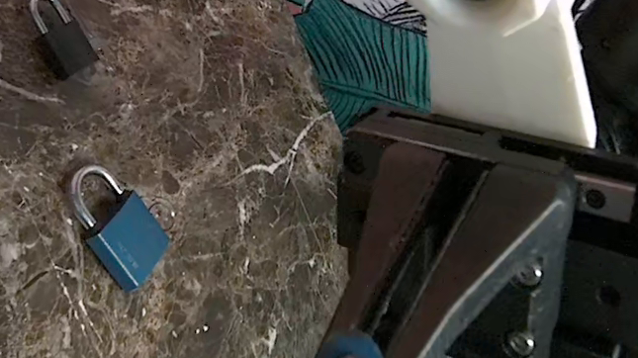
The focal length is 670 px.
Question: Is the blue padlock at (128, 241) small enough across to fit between gripper fingers set to 3 cm? Reply YES or NO.
Answer: NO

Question: Which way does the blue padlock at (128, 241) need to move, left or right, to be horizontally centred in the photo?
Answer: right

Question: Going from the blue padlock at (128, 241) to the small black padlock at (68, 51), what are the camera-frame left/right, up/down and forward/back distances? Report lengths in centimetres.
Answer: left by 4.2, up by 10.6, forward by 1.7

